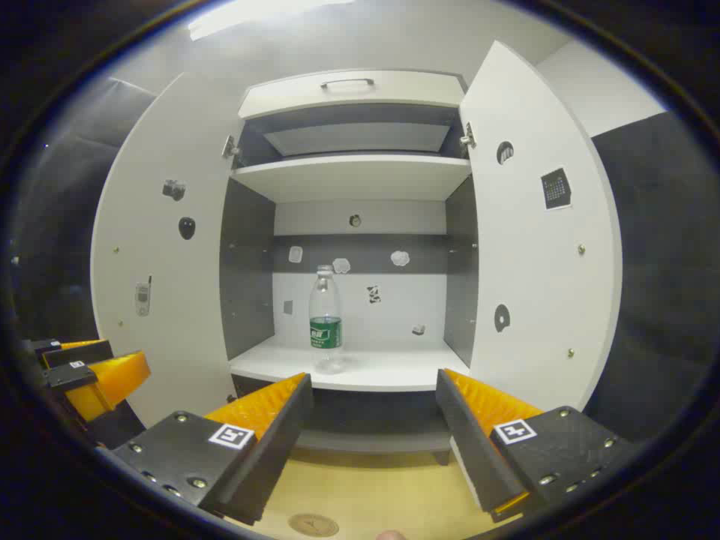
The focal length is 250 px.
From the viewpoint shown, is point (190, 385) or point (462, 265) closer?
point (190, 385)

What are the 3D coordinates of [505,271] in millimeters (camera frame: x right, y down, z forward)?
(194, 2, 279)

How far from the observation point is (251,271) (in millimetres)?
534

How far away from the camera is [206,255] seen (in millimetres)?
348

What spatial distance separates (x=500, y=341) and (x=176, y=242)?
0.482 m

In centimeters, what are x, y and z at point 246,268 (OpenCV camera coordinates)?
(-26.2, -0.6, 50.8)

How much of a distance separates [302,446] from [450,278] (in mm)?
594

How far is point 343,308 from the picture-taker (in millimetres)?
642

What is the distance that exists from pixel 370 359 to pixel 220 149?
57.1cm

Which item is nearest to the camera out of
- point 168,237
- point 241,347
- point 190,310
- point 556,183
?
point 556,183

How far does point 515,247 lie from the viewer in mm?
250

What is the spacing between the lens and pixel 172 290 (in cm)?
26.0

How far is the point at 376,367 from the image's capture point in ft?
1.411

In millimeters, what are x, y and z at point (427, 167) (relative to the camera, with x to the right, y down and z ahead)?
(131, -230, 419)

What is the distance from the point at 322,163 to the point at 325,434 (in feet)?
2.149

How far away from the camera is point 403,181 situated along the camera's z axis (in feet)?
1.645

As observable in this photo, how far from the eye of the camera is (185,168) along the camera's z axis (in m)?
0.259

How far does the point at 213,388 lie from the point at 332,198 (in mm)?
593

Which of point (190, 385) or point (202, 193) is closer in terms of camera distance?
point (190, 385)

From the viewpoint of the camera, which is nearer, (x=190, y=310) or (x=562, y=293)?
(x=562, y=293)

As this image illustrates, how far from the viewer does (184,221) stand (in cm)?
28.0

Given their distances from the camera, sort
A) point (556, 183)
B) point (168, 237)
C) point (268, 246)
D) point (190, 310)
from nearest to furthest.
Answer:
1. point (556, 183)
2. point (168, 237)
3. point (190, 310)
4. point (268, 246)

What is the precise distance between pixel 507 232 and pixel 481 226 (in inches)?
3.29
